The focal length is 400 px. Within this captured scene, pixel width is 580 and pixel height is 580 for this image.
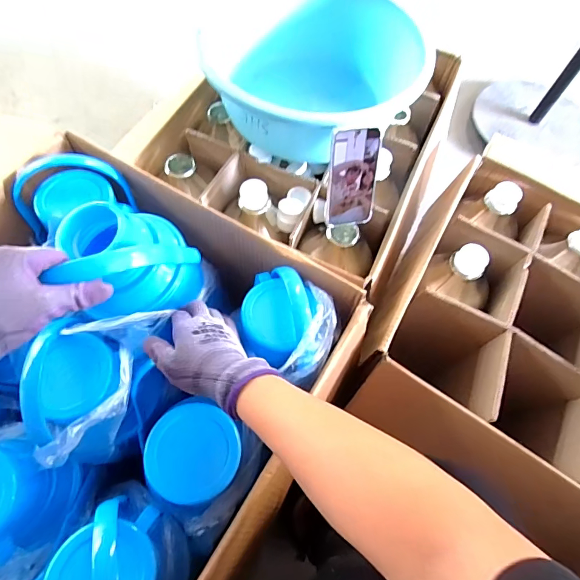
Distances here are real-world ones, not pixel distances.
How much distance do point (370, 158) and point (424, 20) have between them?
1468 mm

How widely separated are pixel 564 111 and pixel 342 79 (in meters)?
0.886

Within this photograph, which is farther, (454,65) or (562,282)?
(454,65)

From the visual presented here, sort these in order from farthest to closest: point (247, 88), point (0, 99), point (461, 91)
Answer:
point (461, 91)
point (0, 99)
point (247, 88)

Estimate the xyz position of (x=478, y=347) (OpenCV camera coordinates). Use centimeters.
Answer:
(30.6, 9.4, 65.0)

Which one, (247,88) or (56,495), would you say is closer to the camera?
(56,495)

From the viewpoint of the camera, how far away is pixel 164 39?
4.362ft

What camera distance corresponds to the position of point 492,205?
2.291 feet

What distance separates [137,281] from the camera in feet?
1.587

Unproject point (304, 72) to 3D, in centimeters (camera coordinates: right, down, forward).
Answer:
(2.8, -42.5, 78.5)

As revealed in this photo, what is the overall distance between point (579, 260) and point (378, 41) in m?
0.517

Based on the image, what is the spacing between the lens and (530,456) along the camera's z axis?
0.504m

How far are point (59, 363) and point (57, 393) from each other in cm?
3.4

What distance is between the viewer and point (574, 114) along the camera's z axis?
1.223 m

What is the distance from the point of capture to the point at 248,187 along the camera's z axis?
0.655 metres

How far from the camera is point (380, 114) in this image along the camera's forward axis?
0.685m

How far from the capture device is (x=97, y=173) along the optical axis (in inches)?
23.15

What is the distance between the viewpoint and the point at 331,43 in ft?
2.453

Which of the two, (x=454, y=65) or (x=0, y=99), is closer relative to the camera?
(x=454, y=65)

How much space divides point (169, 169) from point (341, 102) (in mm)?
368

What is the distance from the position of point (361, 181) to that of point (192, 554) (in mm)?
558

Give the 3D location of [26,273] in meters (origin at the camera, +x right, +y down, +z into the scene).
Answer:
(-0.226, -0.014, 0.344)

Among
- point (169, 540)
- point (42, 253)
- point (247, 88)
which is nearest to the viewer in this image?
point (42, 253)
